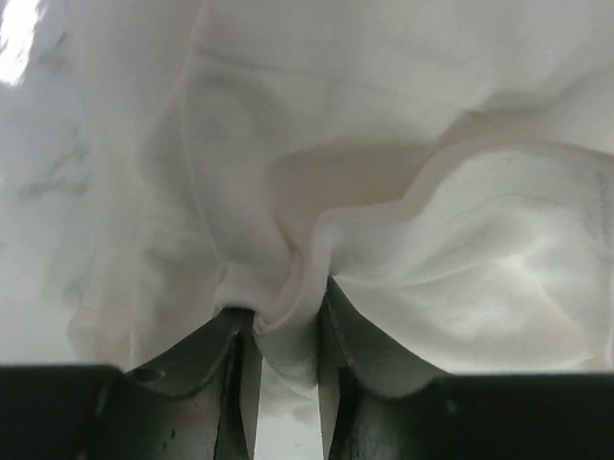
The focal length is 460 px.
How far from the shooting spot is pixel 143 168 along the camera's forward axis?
11.6 cm

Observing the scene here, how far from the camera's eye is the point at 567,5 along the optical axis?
0.110 m

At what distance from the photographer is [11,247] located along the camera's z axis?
124 millimetres

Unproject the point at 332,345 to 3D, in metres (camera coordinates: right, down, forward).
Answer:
(0.005, 0.023, 0.092)

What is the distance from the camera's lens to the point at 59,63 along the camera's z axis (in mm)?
95

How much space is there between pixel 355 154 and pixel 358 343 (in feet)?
0.184

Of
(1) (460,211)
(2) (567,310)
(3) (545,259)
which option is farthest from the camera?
(2) (567,310)

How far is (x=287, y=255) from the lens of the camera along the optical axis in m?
0.132

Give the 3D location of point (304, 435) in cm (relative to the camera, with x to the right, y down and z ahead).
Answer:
(-0.1, 11.1, 24.6)

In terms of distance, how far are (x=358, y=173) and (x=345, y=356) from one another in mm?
60

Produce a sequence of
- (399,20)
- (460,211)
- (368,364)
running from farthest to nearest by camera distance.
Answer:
(460,211)
(399,20)
(368,364)

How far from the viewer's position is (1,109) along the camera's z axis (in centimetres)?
9.9

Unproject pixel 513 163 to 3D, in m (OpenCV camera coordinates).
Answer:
(0.060, -0.019, 0.134)

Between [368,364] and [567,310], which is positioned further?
[567,310]

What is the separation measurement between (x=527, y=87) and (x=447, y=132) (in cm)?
2.3

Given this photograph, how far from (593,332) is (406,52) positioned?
0.501 ft

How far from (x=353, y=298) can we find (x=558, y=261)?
0.074 m

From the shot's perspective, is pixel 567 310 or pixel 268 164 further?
pixel 567 310

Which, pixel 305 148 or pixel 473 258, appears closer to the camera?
pixel 305 148

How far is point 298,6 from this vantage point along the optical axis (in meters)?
0.098

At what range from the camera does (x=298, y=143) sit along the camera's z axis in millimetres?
121

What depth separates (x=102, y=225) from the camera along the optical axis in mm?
126
